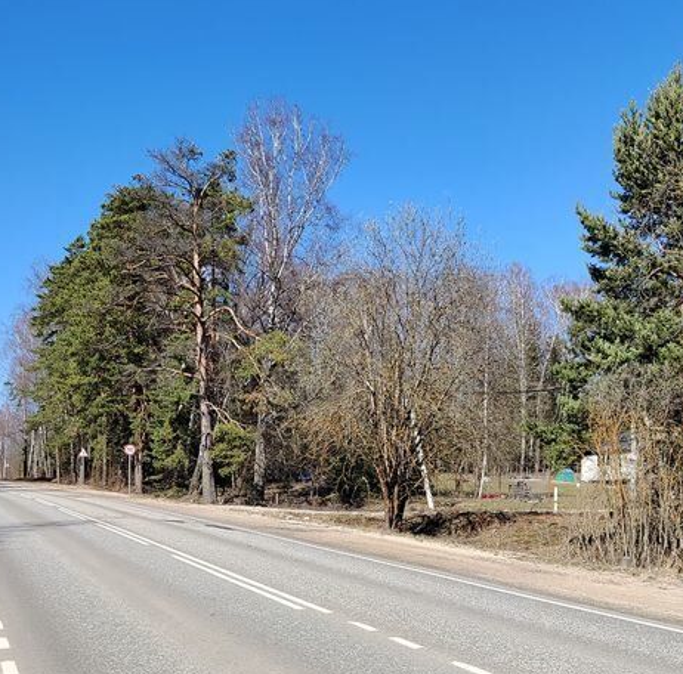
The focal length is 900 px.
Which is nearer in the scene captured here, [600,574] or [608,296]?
[600,574]

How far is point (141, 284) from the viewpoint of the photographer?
40789mm

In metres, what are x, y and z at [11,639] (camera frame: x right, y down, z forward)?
(-3.47, 3.17, 9.30)

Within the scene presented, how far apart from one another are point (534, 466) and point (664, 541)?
64.0 m

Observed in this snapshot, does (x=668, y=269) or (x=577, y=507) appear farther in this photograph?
(x=668, y=269)

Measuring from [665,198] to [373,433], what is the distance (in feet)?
38.0

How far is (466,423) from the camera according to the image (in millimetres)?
27328

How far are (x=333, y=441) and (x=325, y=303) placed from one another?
451 cm

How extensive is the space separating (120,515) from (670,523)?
18.3m

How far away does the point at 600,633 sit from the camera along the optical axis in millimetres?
9998

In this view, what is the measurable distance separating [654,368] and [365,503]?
24.3m

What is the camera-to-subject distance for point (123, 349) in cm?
4865

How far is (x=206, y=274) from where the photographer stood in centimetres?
4172

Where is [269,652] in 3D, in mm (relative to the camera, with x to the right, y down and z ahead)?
(-686, 3003, 8527)

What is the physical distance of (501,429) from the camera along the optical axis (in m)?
35.3

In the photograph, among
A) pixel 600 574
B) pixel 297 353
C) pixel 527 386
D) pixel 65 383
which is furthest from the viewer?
pixel 527 386

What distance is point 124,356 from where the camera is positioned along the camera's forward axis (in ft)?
162

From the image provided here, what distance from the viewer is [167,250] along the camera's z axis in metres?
39.2

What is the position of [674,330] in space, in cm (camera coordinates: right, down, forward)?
(995, -20, 2723)

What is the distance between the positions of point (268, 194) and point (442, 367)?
1558cm

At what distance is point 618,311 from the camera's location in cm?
2854

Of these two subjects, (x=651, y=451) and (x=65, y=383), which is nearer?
(x=651, y=451)

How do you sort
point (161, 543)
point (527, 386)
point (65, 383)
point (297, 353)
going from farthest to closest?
point (527, 386) > point (65, 383) > point (297, 353) > point (161, 543)
